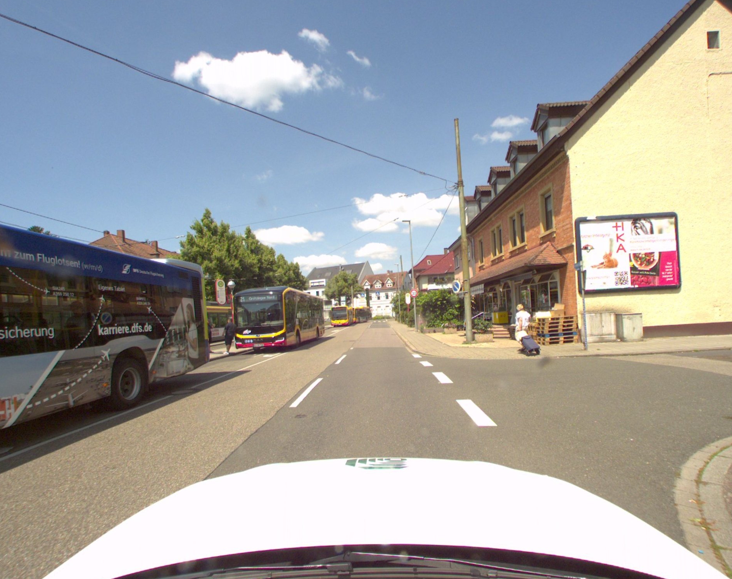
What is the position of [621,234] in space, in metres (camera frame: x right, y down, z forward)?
(9.52, -1.99, 14.08)

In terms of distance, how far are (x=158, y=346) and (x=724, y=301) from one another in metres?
18.9

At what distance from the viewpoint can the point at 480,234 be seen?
26815 mm

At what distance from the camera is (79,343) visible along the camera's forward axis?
6115mm

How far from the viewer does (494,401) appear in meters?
6.13

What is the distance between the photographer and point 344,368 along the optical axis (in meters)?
10.9

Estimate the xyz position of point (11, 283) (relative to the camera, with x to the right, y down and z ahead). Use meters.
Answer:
(-6.74, -0.10, 7.25)

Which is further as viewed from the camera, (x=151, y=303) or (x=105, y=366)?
(x=151, y=303)

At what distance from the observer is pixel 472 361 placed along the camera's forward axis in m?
11.6

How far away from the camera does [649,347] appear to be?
39.5 ft

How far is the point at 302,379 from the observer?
9.19 m

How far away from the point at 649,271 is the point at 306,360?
13.2 metres

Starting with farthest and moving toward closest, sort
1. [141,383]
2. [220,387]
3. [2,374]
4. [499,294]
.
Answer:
[499,294], [220,387], [141,383], [2,374]

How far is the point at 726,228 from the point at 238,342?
20.6 meters

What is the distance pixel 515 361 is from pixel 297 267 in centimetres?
6451

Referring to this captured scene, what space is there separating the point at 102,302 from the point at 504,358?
10598mm

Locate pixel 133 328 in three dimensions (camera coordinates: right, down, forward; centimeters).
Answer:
(-447, 76, 725)

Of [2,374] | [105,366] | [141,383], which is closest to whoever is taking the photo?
[2,374]

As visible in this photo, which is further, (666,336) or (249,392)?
(666,336)

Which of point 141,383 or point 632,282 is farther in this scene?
point 632,282

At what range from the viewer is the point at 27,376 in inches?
196

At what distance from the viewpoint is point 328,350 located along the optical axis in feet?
59.3

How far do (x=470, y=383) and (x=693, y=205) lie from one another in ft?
42.7
